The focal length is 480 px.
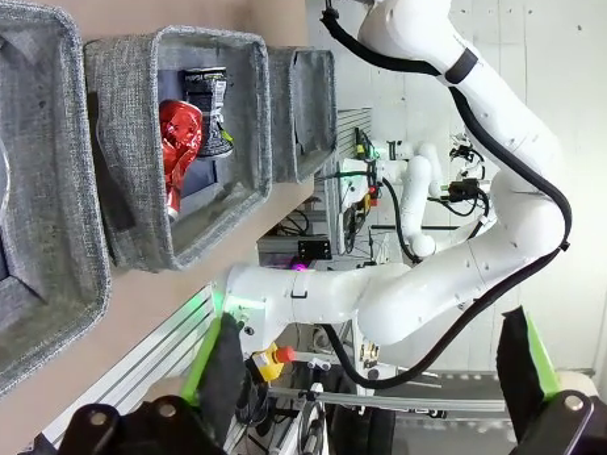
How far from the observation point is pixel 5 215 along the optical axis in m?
0.314

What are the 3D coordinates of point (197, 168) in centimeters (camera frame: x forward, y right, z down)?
(59.9, -13.6, -7.4)

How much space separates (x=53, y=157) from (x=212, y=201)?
30.8 centimetres

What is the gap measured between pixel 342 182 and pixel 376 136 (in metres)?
1.504

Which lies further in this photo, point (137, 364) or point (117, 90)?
point (137, 364)

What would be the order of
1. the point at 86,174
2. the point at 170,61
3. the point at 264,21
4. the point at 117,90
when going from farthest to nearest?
1. the point at 264,21
2. the point at 170,61
3. the point at 117,90
4. the point at 86,174

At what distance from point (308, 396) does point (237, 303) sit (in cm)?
44.4

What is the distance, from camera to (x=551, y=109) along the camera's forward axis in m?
2.894

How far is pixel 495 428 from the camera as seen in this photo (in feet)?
10.379

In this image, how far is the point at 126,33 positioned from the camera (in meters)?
0.448

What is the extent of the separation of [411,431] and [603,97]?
2776mm

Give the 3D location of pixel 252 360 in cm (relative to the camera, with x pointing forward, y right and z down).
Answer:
(109.6, -12.2, 31.5)

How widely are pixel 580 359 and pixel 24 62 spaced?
4141mm

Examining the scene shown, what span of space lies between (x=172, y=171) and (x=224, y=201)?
15.2cm

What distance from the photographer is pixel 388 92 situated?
3177 mm

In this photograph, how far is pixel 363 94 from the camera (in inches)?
126.85

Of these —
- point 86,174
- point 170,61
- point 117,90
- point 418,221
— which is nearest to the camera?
point 86,174

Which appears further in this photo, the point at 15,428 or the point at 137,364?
the point at 137,364

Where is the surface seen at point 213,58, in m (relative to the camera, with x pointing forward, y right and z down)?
(0.597, -0.122, -0.222)

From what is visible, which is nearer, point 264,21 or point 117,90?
point 117,90

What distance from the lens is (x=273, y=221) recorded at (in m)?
0.884

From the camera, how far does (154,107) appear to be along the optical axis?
1.189ft

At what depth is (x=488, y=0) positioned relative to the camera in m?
2.805
